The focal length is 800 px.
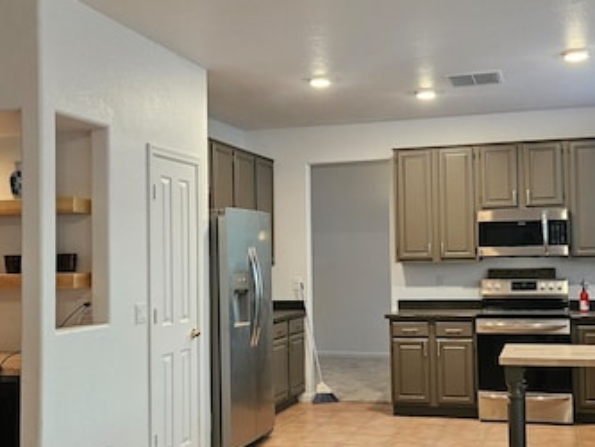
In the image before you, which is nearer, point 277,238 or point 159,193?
point 159,193

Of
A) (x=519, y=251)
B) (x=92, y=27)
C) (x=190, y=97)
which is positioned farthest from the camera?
(x=519, y=251)

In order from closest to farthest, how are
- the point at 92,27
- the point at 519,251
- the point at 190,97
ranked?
the point at 92,27 < the point at 190,97 < the point at 519,251

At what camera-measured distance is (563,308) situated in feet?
22.2

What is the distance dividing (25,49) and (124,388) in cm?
179

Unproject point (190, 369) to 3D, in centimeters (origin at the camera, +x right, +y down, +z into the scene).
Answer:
(-67, 91, 502)

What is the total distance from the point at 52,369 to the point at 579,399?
4.31 meters

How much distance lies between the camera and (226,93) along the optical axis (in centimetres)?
611

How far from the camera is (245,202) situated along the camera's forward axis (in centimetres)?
679

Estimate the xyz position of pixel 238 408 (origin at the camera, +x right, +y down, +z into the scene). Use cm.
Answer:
(-39, 123, 535)

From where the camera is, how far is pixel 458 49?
16.1 ft

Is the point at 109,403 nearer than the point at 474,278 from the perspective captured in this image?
Yes

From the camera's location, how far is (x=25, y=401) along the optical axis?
361 centimetres

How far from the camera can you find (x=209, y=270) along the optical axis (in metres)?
5.33

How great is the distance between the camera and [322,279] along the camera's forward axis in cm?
1077

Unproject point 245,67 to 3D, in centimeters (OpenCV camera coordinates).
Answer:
(-34, -103, 527)

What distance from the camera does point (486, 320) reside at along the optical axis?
6.54 metres

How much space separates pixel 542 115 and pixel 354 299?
4.40 meters

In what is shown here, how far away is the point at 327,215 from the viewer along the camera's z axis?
10775 millimetres

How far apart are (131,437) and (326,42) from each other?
8.12 ft

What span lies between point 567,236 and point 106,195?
410 cm

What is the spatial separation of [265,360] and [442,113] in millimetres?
2736

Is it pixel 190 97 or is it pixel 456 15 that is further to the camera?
pixel 190 97
